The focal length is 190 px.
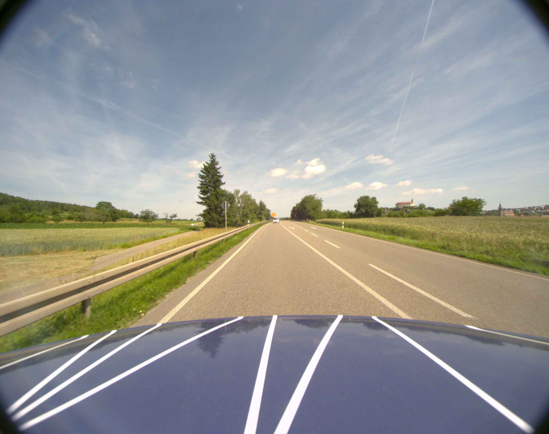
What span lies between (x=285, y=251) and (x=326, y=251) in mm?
1969

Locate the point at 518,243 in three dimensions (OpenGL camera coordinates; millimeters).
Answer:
(10412, -1056, -8260)

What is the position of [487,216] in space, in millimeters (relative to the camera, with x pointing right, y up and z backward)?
(37626, 390, -34205)

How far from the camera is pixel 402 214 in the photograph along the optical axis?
6948 centimetres

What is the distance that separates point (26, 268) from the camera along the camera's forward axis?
14106mm

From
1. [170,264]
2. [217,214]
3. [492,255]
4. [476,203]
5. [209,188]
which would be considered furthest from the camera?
[476,203]

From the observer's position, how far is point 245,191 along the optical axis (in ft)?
201

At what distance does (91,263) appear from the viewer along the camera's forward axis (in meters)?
15.6

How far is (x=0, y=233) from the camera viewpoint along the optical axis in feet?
95.8

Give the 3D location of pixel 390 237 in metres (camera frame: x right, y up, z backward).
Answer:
(9.61, -1.48, -16.11)

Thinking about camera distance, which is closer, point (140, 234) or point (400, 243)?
point (400, 243)

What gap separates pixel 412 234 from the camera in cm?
1432

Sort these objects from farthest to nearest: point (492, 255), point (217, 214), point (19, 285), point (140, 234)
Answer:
point (217, 214), point (140, 234), point (19, 285), point (492, 255)

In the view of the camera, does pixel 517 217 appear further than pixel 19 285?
Yes

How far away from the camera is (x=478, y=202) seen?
61900 millimetres

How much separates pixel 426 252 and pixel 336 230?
14.0 meters

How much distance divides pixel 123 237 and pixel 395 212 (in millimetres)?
77296

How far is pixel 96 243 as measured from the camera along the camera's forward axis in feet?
69.5

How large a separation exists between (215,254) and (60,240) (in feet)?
78.5

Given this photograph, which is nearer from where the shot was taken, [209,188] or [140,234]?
[140,234]

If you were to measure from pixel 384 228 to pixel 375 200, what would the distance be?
57.0 meters

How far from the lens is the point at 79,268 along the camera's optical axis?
14124mm

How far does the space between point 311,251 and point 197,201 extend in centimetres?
4893
